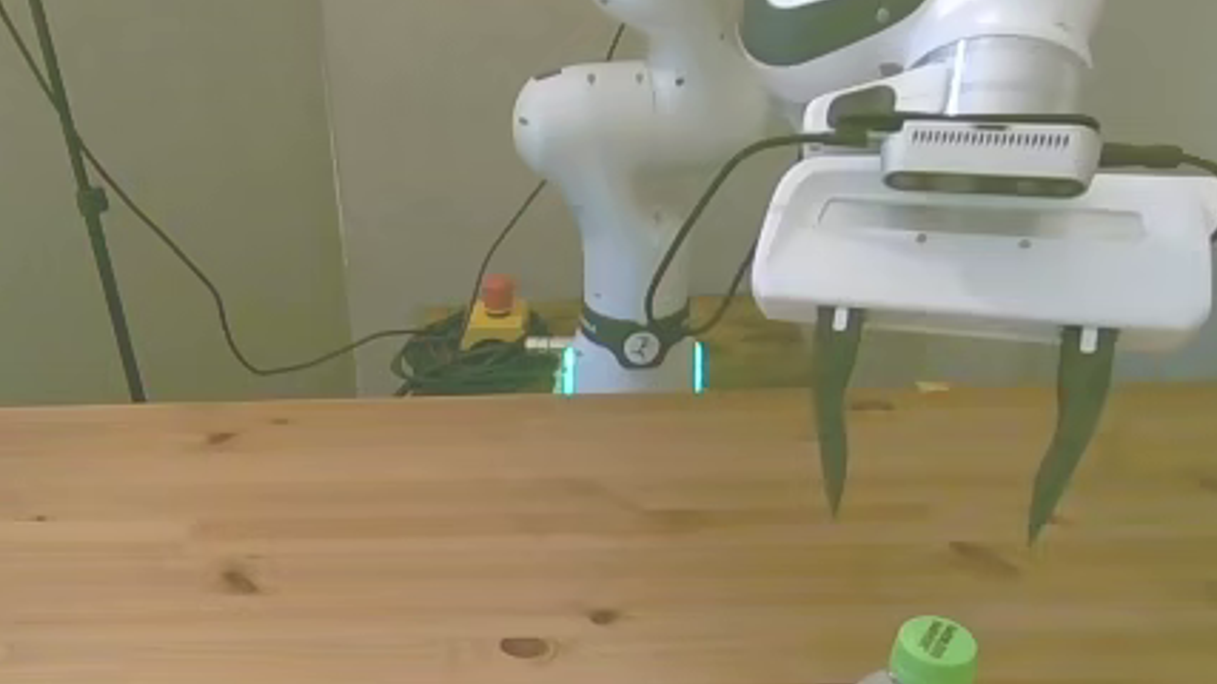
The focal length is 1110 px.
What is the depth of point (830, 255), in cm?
54.5
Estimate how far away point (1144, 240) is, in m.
0.497
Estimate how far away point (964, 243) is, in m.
0.524
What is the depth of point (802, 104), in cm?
61.2
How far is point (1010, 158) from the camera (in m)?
0.515
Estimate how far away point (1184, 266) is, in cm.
48.9
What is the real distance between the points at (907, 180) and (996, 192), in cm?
4.0
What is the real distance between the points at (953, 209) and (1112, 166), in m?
0.074
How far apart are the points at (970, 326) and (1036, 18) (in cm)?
14.2
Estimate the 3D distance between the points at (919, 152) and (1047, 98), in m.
0.058
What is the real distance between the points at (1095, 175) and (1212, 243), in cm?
5.7
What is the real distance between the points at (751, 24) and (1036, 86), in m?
0.156
